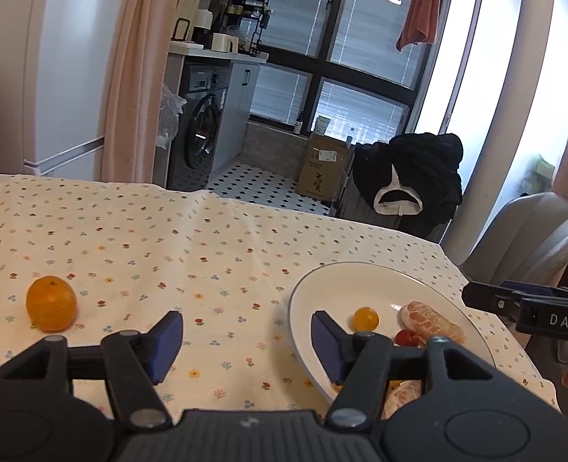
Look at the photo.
In the actual world, the spot at pixel (209, 71) is how far from the spot at pixel (478, 72)? Roughly is fine. -> They're about 140 cm apart.
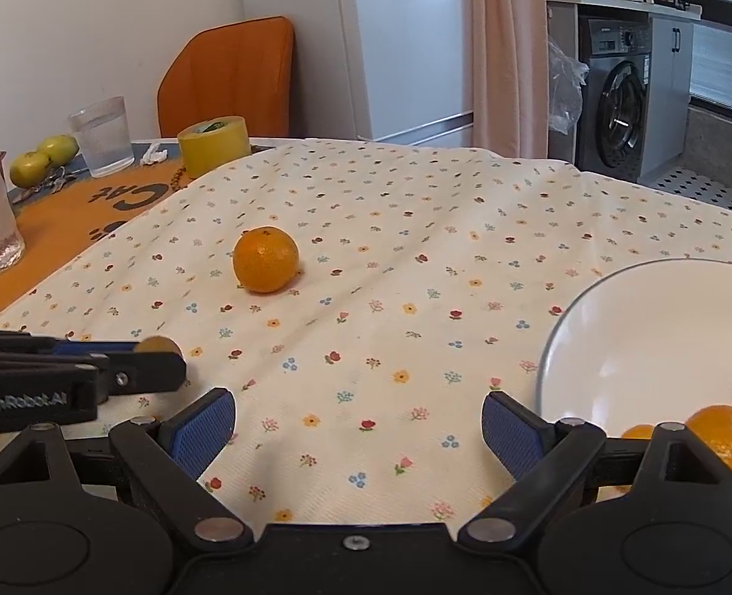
In the actual world, the spot at pixel (396, 342) is how far from the spot at pixel (516, 130)? Roughly is fine. -> They're about 104 cm apart.
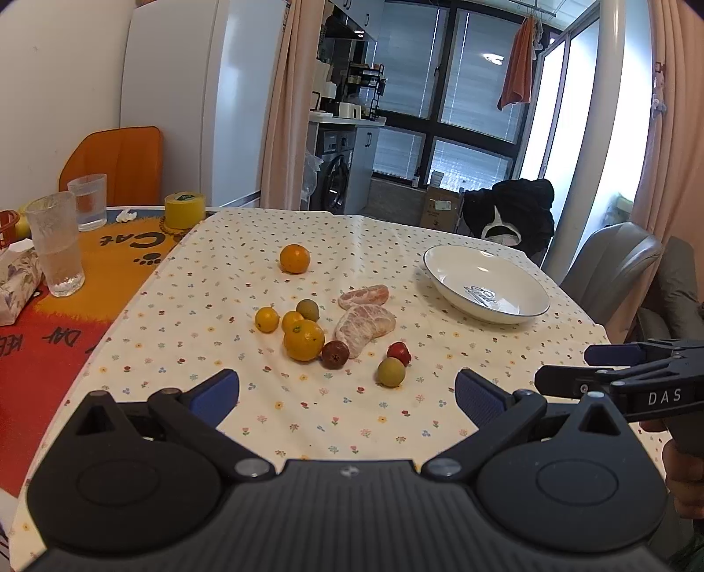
In the actual world, the spot at pixel (304, 185) is how far from the spot at pixel (395, 55)? Roughly is fine. -> They're about 193 cm apart.
